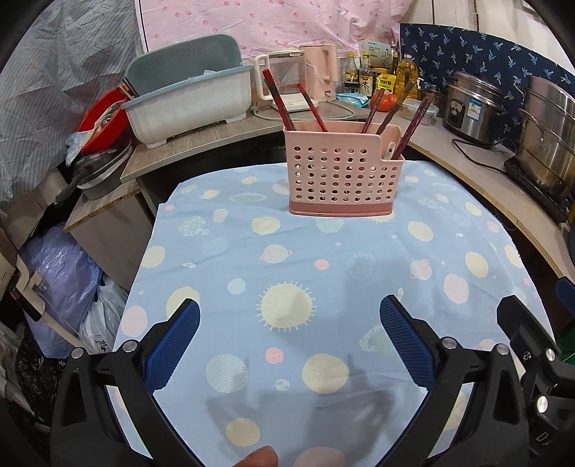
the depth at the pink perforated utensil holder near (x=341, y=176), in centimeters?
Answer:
31.6 centimeters
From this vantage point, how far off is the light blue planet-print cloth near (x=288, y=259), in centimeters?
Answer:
30.7 centimeters
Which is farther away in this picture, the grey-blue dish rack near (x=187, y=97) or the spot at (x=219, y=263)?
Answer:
the grey-blue dish rack near (x=187, y=97)
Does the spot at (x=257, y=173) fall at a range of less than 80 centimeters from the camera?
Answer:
yes
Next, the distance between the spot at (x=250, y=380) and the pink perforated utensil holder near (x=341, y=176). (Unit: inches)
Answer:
11.6 inches
